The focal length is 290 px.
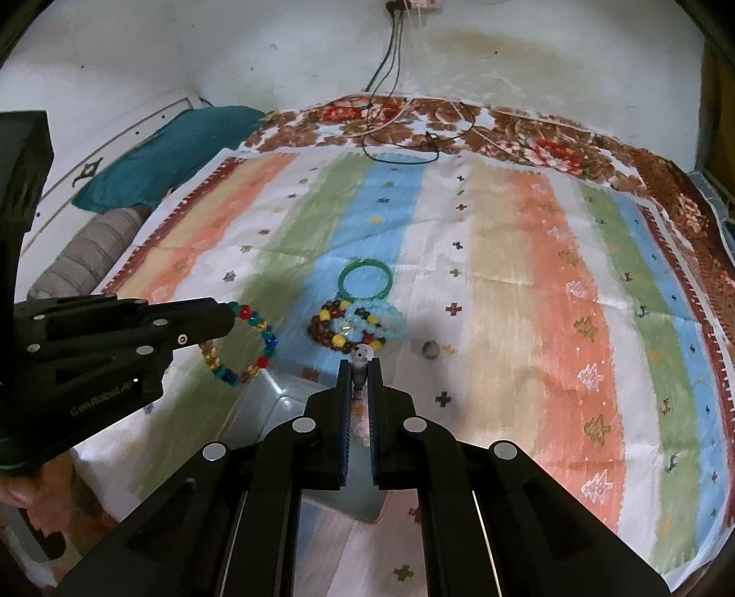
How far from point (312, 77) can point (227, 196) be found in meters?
0.600

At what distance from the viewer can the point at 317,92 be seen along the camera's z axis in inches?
32.95

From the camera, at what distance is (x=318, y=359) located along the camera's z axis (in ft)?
1.029

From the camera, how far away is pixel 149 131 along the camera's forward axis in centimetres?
72.3

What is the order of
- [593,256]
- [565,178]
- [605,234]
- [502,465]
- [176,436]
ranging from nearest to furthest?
[502,465]
[176,436]
[593,256]
[605,234]
[565,178]

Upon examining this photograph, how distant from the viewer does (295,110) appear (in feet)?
2.870

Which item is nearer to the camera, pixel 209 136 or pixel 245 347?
pixel 245 347

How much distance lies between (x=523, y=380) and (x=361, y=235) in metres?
0.313

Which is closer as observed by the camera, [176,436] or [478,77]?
[176,436]

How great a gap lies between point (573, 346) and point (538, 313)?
2.55 inches

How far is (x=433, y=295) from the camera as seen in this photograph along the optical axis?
1.161ft

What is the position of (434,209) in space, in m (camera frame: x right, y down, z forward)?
(0.118, -0.155, 0.479)

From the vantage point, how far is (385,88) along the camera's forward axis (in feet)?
2.568

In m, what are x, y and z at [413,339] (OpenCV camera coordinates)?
(0.051, 0.045, 0.317)

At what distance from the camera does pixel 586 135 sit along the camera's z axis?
0.626 meters

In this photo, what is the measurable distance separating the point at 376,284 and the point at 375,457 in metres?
0.313

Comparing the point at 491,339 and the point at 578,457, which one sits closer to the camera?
the point at 578,457

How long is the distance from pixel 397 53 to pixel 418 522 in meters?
1.088

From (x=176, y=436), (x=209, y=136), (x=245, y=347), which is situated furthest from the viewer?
(x=209, y=136)

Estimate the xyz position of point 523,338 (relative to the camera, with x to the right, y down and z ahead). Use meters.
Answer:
(0.183, 0.047, 0.302)

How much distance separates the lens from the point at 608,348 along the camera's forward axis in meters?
0.276

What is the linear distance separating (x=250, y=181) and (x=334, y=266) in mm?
405

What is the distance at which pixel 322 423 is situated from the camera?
0.083 meters
